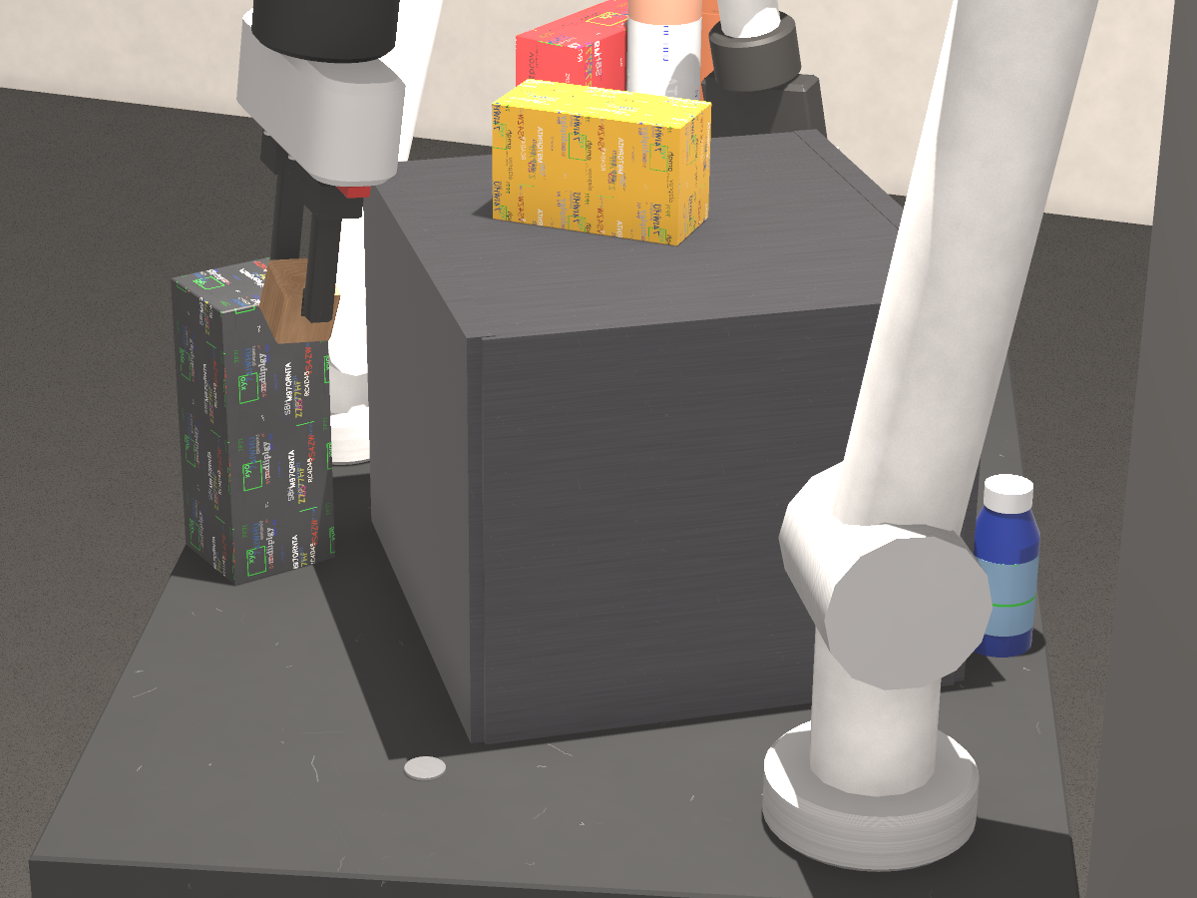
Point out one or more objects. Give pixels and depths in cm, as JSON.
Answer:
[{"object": "cube", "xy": [289, 303], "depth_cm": 135.2}, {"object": "box", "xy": [250, 430], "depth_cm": 177.7}]

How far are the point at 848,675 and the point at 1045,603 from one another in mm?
2288

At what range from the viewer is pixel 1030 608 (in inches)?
68.17

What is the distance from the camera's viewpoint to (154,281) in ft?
15.712

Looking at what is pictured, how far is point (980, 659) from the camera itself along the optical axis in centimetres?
173.4

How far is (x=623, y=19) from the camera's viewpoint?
228.4 centimetres

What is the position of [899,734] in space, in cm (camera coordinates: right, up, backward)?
(16.4, -15.5, -150.4)

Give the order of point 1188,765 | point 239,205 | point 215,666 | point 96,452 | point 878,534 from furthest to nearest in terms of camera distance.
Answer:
point 239,205 > point 96,452 > point 1188,765 > point 215,666 > point 878,534

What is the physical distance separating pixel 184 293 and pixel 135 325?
287.5 centimetres

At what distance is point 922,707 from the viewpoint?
150.5 centimetres

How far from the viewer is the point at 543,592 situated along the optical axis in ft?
5.252

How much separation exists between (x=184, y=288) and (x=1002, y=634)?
1.852 ft

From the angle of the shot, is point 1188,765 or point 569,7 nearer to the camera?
point 1188,765

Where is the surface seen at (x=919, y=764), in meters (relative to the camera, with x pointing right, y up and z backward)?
(0.176, -0.174, -1.520)

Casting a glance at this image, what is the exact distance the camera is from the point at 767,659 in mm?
1660

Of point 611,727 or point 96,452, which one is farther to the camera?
point 96,452

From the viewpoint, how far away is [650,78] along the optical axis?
7.336 feet

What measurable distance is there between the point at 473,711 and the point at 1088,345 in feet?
10.136
